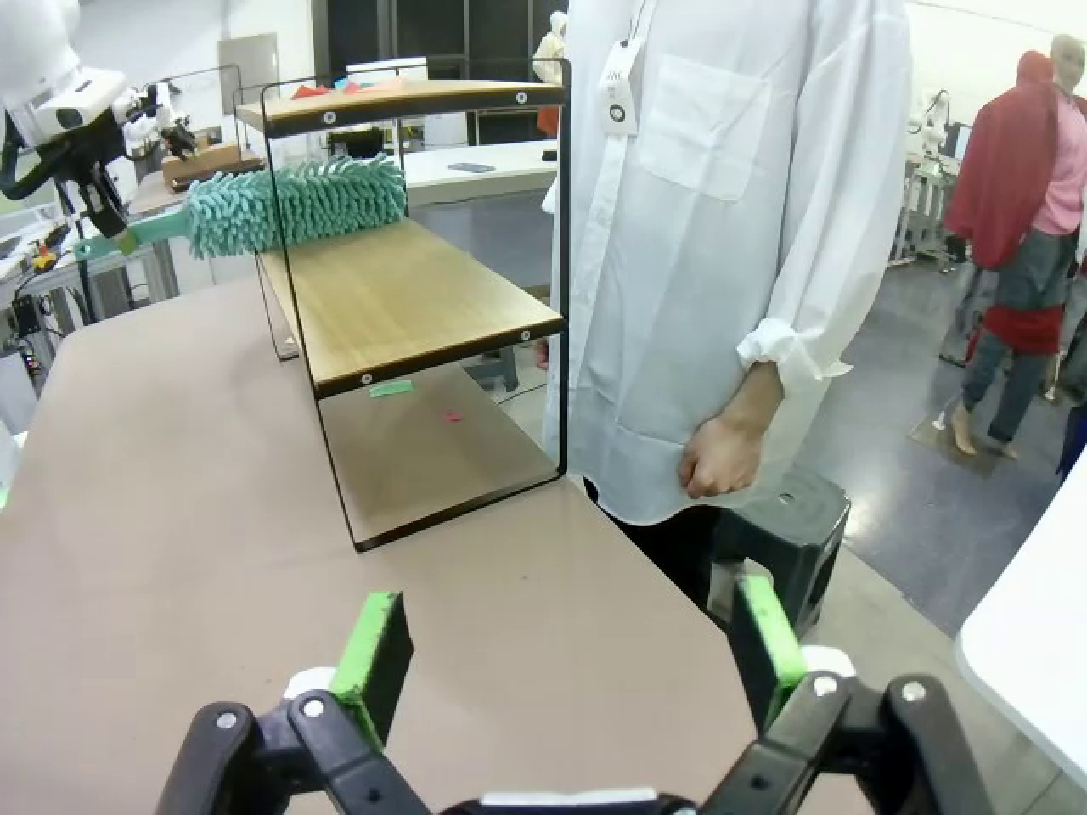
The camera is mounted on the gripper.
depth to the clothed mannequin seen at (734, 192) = 51.7 cm
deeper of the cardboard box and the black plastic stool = the cardboard box
